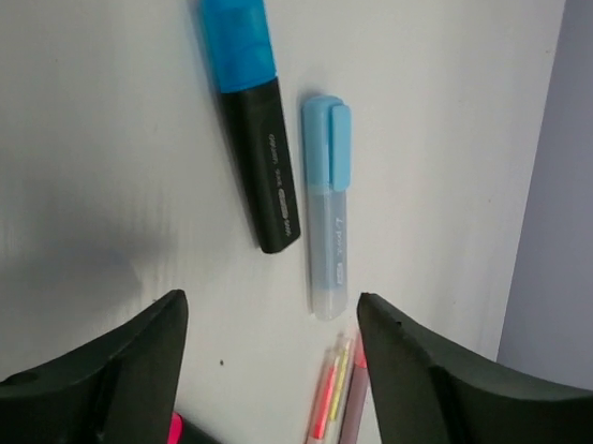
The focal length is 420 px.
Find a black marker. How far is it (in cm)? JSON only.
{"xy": [236, 30], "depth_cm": 15.0}
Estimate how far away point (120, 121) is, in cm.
13.8
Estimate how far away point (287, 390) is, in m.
0.236
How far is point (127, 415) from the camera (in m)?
0.089
